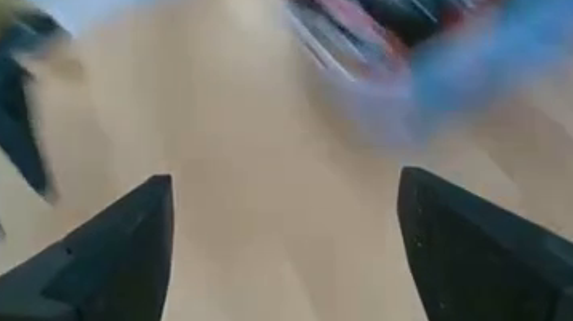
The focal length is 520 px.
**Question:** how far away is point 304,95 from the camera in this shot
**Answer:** Approximately 39.4cm.

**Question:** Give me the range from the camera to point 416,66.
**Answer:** Approximately 30.1cm.

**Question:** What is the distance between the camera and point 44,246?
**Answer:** Approximately 36.3cm.

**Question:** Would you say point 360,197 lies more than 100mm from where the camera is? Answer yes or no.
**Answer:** Yes.

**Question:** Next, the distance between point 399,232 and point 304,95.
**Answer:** Approximately 12.6cm.

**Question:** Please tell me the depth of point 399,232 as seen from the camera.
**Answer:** Approximately 32.6cm.

